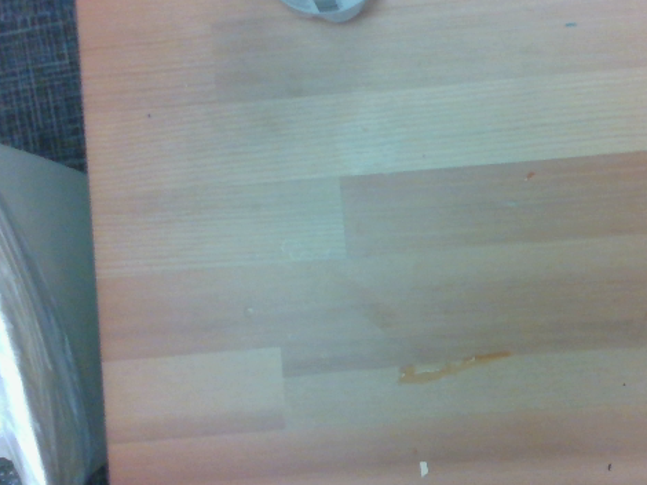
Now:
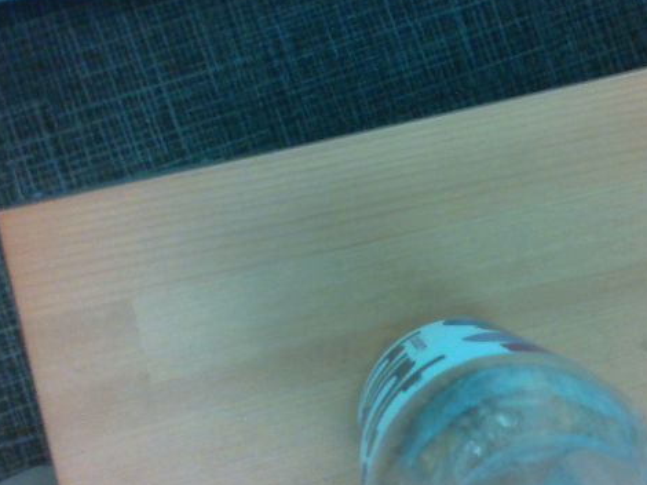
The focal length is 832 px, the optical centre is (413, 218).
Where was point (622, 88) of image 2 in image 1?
out of view
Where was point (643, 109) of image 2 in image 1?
out of view
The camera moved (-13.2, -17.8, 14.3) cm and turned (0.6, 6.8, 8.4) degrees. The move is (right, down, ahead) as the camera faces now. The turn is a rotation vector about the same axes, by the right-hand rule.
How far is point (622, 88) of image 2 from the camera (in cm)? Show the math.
Same point in image 1: out of view, so can't triangulate
Depth ~ 37.9 cm
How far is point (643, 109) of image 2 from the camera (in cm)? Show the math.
Same point in image 1: out of view, so can't triangulate
Depth ~ 38.0 cm
